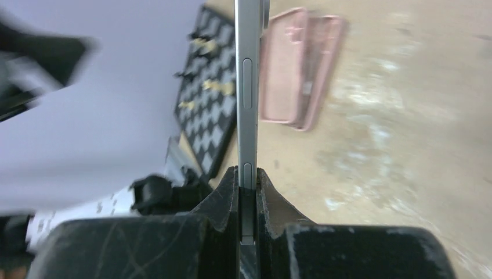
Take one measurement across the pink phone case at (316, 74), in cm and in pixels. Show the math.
Physical span ≈ 15.2 cm
Endpoints: (306, 130), (328, 15)
Span in pixels = sqrt((328 - 306)^2 + (130 - 15)^2) = 117 px
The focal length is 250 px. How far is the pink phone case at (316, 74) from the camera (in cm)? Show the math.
Distance = focal length * physical span / span in pixels = 250 * 15.2 / 117 = 32.5 cm
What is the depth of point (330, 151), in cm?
31.4
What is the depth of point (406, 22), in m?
0.248
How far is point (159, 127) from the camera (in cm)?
78.3
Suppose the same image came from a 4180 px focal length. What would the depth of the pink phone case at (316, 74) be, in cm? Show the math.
Distance = focal length * physical span / span in pixels = 4180 * 15.2 / 117 = 543.0 cm
